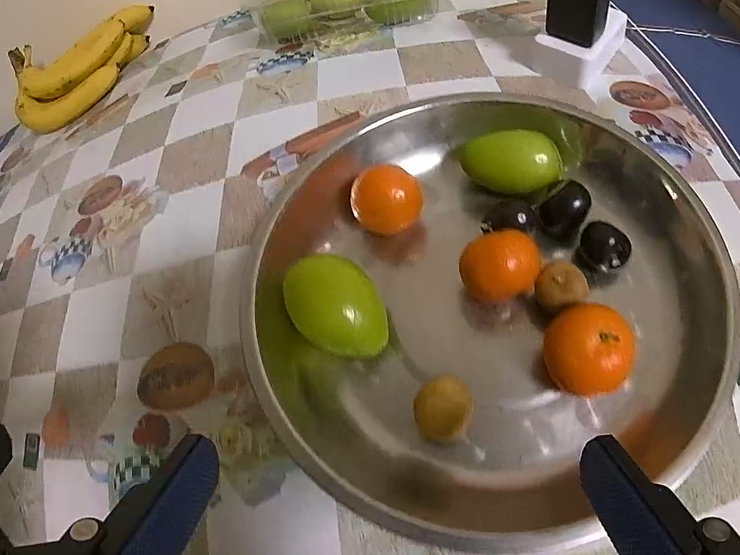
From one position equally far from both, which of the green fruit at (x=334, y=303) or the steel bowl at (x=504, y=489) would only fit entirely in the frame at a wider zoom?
the steel bowl

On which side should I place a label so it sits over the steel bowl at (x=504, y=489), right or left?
right

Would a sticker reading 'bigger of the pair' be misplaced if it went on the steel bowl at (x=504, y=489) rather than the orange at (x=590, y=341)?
no

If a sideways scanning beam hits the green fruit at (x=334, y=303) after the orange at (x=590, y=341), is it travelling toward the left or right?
left

